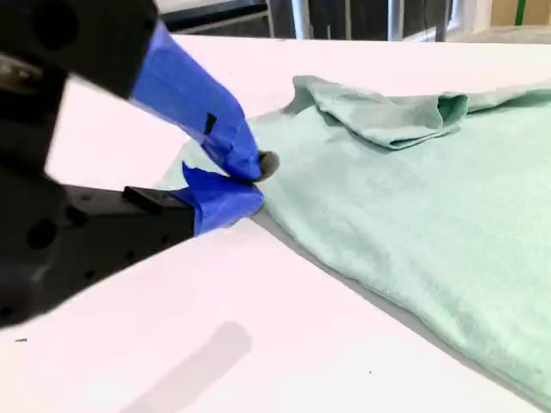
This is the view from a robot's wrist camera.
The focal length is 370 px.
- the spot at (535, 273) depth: 16.3 cm
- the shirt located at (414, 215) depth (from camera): 20.7 cm
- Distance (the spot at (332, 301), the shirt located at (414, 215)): 7.7 cm
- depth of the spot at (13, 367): 14.8 cm
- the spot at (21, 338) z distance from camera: 16.2 cm
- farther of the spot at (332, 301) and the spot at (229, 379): the spot at (332, 301)
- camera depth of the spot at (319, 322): 15.5 cm
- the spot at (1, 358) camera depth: 15.3 cm
